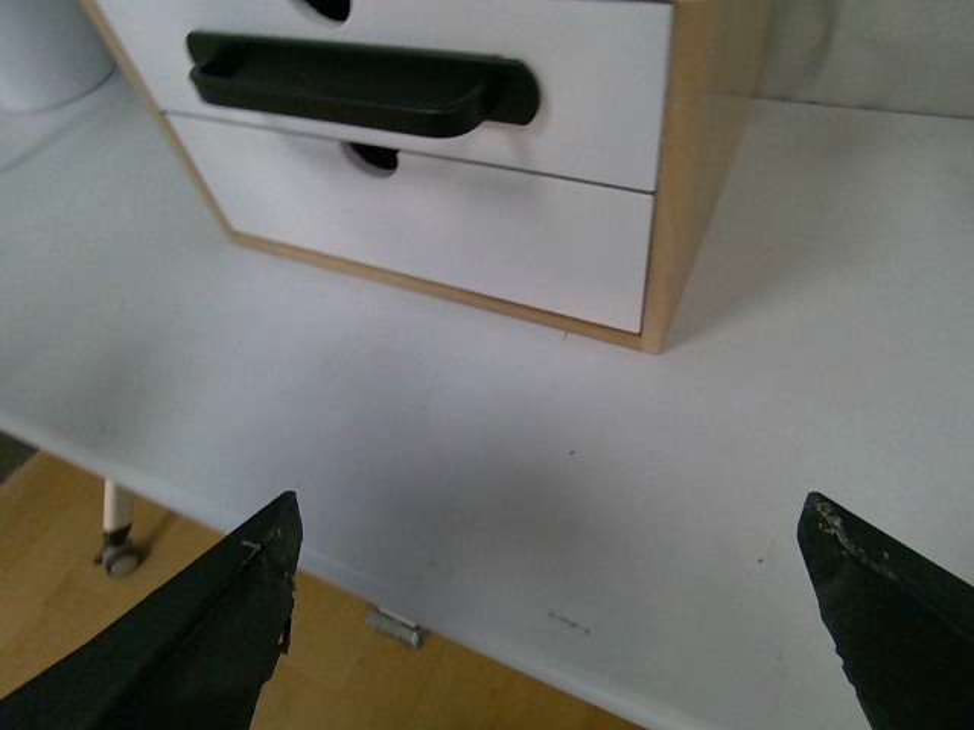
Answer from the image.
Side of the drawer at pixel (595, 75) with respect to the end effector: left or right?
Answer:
Easy: right.
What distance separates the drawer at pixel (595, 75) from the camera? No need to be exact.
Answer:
That's 23 centimetres.
